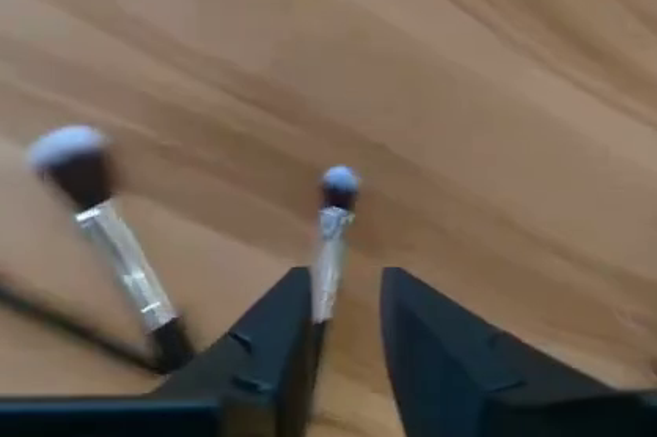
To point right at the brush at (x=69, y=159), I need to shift 3 in left and 0 in up.
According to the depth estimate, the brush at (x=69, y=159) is 7 in from the camera.
